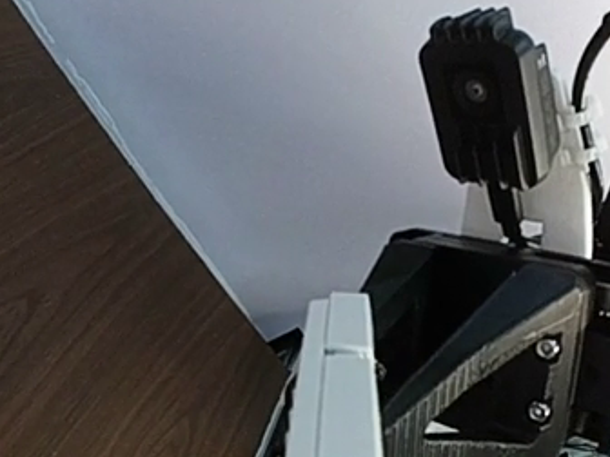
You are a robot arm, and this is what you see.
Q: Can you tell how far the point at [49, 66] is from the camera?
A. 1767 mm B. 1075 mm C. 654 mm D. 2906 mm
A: C.
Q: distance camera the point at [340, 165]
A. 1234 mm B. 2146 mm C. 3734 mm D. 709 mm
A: D.
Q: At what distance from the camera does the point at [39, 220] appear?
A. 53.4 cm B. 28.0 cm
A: A.
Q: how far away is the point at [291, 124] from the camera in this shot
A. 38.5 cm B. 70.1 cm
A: B.
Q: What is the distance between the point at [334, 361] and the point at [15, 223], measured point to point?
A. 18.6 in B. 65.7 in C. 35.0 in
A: A.
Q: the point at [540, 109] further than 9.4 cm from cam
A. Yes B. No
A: A.
